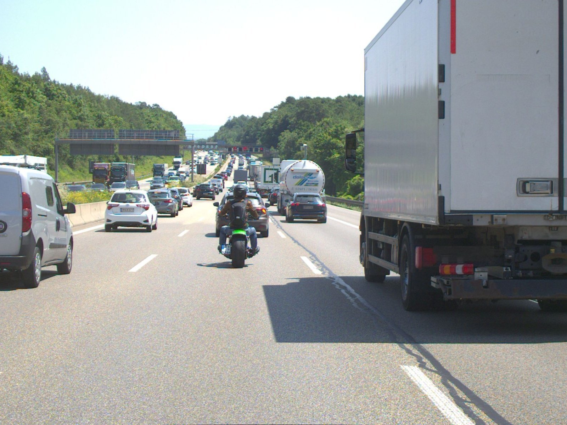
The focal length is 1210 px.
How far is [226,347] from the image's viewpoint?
1183 cm

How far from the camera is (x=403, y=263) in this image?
1812cm

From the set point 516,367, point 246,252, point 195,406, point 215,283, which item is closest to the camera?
point 195,406

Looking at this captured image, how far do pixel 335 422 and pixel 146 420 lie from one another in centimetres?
125

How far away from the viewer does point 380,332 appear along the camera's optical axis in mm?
13261

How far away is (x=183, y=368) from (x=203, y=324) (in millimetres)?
3341

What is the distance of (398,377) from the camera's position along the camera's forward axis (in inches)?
399

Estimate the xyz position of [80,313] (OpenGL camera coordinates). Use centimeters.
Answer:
(-250, -123, -1488)

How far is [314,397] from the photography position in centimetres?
914

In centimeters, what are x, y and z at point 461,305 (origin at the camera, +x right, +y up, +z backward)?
(218, -112, -1490)

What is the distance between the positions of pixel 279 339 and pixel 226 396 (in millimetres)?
3594

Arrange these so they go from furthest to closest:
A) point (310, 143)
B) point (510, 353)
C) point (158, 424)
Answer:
1. point (310, 143)
2. point (510, 353)
3. point (158, 424)

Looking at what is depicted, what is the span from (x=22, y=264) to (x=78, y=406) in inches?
364

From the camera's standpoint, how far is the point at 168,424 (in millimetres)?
7956

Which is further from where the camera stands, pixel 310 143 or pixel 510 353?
pixel 310 143

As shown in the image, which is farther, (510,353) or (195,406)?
(510,353)

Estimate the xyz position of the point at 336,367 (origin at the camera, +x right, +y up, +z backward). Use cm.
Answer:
(46, -134, -1062)

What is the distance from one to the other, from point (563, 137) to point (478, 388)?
3617 millimetres

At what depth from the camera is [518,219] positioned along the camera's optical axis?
12.2m

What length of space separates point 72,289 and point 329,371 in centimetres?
858

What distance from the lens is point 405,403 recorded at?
346 inches

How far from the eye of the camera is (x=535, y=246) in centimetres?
1469

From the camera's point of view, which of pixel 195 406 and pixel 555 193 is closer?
pixel 195 406
